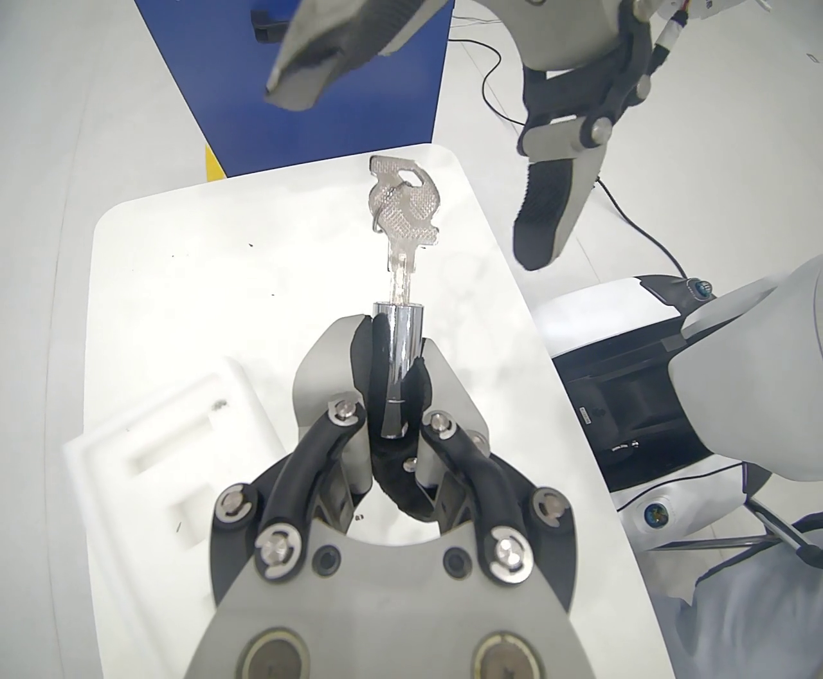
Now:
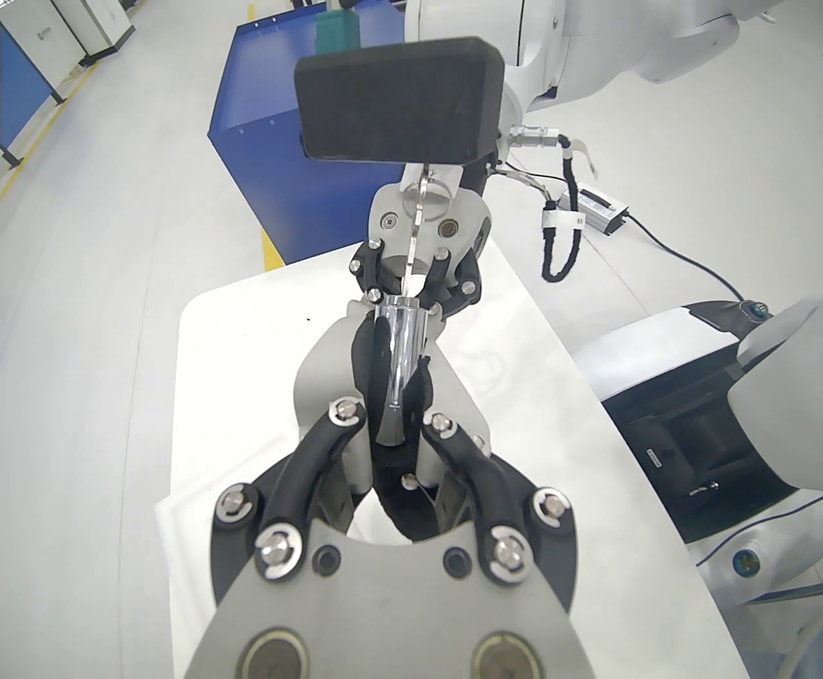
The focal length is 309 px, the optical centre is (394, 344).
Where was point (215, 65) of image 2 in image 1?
out of view
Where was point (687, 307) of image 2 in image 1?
[638, 278]
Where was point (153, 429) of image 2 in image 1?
[75, 361]
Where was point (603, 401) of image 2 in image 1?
[553, 359]
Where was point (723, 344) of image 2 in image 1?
[665, 317]
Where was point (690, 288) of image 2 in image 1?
[641, 260]
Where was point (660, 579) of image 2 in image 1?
[586, 528]
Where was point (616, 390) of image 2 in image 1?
[563, 350]
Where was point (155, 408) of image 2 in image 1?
[76, 338]
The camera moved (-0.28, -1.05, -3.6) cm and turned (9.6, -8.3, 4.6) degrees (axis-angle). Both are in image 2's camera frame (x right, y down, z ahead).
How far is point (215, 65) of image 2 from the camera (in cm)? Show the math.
Same point in image 1: out of view, so can't triangulate
Estimated depth ≈ 281.7 cm
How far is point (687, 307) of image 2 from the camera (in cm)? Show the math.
Same point in image 1: (638, 278)
Lens distortion: too large to triangulate
Estimated depth ≈ 74.2 cm
